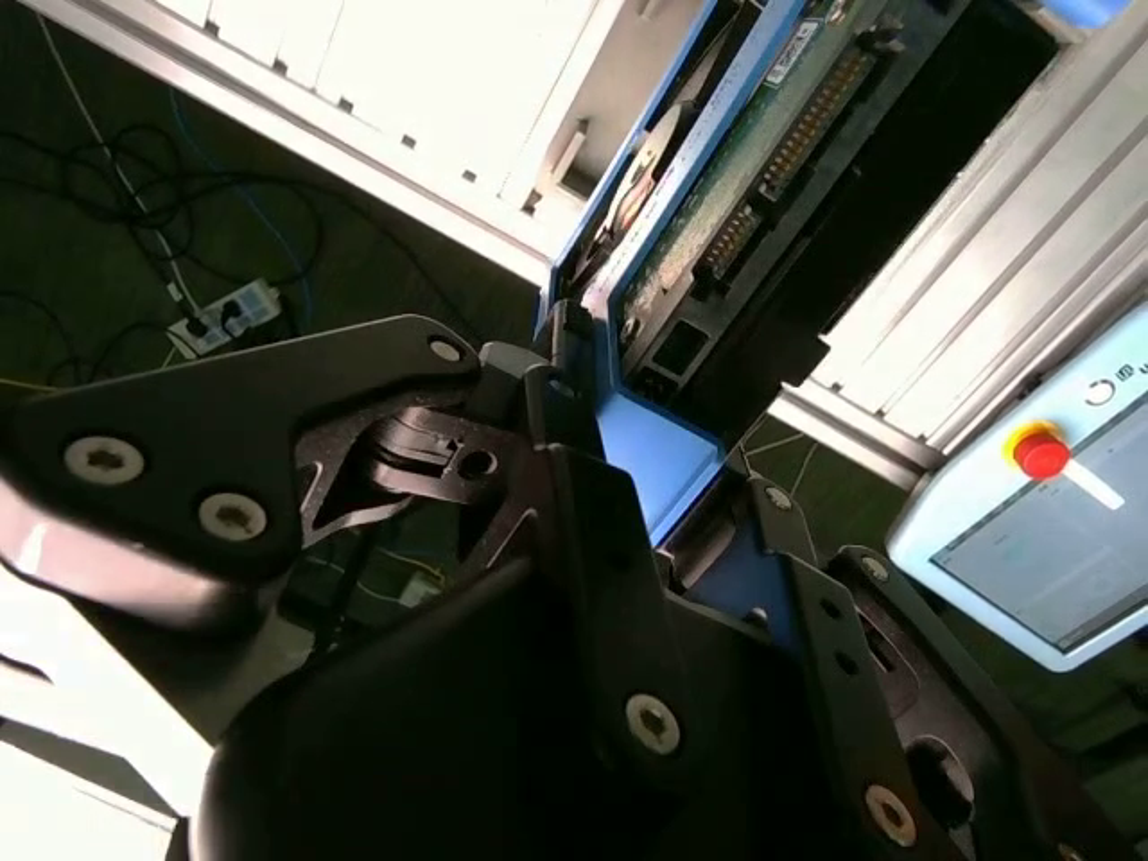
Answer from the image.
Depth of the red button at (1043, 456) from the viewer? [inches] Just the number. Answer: 17.5
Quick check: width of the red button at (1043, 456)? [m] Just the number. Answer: 0.031
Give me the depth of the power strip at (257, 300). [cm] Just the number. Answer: 133.7
